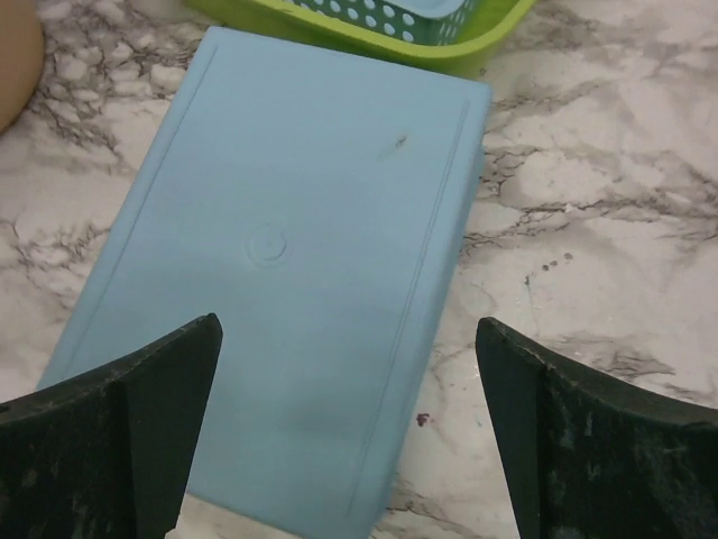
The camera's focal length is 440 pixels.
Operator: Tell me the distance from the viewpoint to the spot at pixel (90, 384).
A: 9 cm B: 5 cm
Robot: A
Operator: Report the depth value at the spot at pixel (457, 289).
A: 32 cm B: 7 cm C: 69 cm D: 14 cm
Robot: A
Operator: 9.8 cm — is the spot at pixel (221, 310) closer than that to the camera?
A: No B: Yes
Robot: A
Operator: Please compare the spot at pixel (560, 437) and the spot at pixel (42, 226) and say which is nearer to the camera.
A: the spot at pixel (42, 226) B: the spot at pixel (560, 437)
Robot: B
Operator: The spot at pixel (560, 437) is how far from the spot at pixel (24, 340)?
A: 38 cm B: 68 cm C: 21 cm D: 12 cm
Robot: A
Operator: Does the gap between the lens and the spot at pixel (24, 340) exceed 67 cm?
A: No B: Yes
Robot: A
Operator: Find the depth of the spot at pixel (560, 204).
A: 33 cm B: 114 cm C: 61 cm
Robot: A
